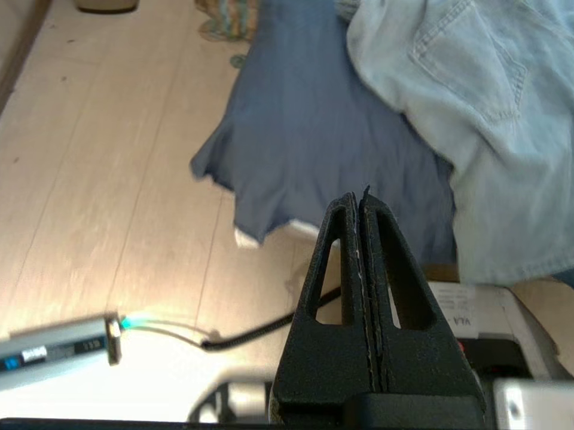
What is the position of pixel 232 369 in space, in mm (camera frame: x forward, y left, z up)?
(951, 128, -376)

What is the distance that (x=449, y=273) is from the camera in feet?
2.440

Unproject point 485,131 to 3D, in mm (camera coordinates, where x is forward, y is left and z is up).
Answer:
(408, -219, 92)

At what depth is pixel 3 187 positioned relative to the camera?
109.0 centimetres

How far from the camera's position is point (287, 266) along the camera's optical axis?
1.048 metres

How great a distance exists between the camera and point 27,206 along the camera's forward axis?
3.532 feet

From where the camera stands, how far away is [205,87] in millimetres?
1189

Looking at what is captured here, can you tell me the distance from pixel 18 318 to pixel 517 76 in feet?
3.805

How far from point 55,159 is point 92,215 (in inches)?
7.68

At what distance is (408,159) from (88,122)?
99.7 centimetres

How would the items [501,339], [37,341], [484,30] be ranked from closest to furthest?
1. [484,30]
2. [501,339]
3. [37,341]

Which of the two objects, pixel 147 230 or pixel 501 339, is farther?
pixel 147 230

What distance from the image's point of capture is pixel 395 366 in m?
0.072

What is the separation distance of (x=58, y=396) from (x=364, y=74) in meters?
0.974

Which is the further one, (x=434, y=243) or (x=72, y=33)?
(x=72, y=33)

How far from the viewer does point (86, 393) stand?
36.77 inches

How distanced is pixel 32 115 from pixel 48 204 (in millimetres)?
272

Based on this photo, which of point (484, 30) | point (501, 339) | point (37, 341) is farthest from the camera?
point (37, 341)

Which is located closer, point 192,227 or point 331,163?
point 331,163

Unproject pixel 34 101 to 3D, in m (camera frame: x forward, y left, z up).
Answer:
(1.162, 0.703, 0.320)

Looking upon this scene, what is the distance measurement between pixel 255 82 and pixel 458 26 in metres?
0.243

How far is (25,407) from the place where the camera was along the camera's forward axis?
3.033 ft

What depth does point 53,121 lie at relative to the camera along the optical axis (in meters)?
1.144
